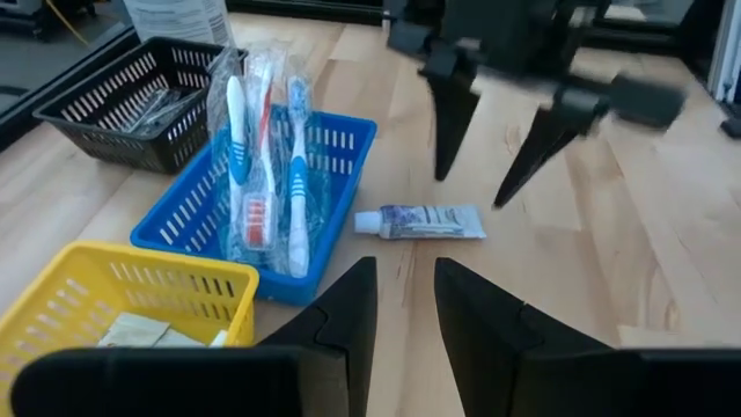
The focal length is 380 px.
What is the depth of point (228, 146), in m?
0.27
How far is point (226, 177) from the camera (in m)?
0.26
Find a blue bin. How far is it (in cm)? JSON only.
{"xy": [337, 161], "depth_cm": 32.1}
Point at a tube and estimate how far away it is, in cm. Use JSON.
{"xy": [423, 220], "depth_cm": 28.0}
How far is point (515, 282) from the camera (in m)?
0.27
